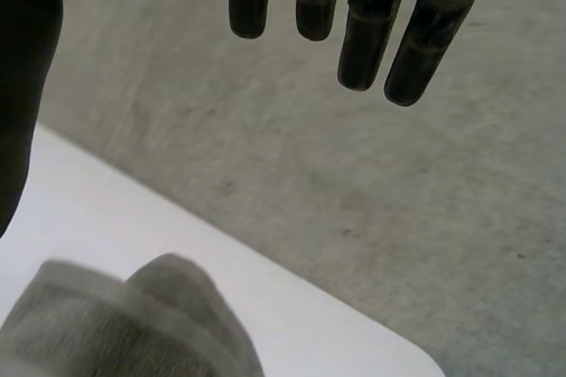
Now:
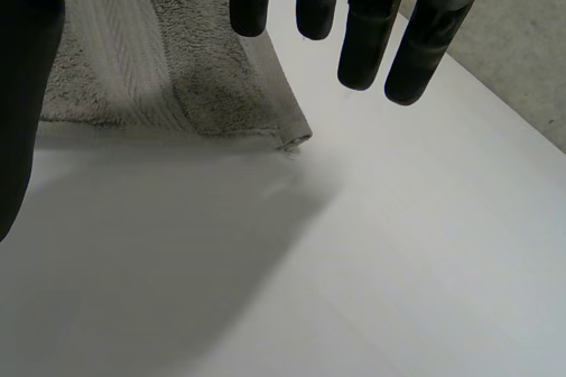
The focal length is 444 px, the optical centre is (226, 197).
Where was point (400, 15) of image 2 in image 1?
[181, 209]
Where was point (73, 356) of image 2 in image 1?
out of view
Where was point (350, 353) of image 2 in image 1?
out of view
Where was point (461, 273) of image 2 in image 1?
out of view
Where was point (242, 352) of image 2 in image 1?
out of view
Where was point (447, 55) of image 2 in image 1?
[224, 234]
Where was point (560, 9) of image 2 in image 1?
[287, 195]
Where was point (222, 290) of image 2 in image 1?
out of view
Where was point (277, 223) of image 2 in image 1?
out of view
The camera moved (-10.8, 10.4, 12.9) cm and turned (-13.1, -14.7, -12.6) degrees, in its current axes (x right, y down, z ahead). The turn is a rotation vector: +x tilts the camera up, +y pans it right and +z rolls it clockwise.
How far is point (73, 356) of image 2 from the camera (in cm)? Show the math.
In image 1: out of view, so can't triangulate
Depth by eye ~ 11.7 cm
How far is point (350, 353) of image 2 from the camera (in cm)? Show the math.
In image 1: out of view, so can't triangulate
Depth by eye ~ 16.4 cm
